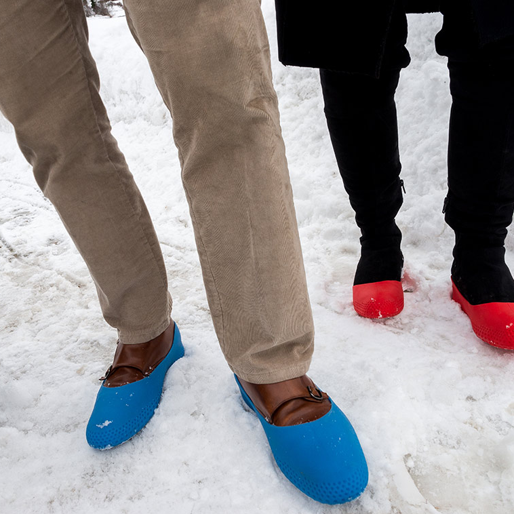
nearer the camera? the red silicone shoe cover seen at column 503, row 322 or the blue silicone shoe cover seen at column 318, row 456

The blue silicone shoe cover.

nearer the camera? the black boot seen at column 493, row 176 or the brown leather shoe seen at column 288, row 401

The brown leather shoe.

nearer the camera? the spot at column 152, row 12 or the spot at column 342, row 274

The spot at column 152, row 12.

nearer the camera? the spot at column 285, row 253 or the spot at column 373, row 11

The spot at column 285, row 253.

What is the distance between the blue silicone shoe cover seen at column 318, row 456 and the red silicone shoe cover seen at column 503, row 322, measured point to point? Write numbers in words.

Three hundred fifty-eight millimetres.

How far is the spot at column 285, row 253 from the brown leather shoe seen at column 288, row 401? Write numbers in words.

One hundred eighty-seven millimetres.

